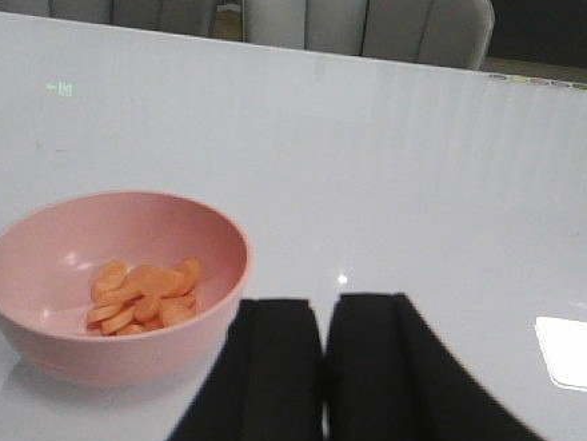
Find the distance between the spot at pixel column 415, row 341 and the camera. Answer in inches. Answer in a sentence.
Relative to the camera, the spot at pixel column 415, row 341 sits at a depth of 4.0in.
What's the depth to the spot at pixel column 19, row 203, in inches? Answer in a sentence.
Along the camera's viewing axis, the spot at pixel column 19, row 203 is 19.2in out.
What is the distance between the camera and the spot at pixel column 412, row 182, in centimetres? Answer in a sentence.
From the viewpoint of this photo, the spot at pixel column 412, row 182 is 58.0cm away.
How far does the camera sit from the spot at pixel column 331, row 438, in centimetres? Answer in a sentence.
In camera coordinates, the spot at pixel column 331, row 438 has a depth of 8.9cm.
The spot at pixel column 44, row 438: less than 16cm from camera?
no
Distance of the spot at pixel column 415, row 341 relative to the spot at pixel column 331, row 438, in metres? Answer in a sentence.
The distance of the spot at pixel column 331, row 438 from the spot at pixel column 415, row 341 is about 0.020m.
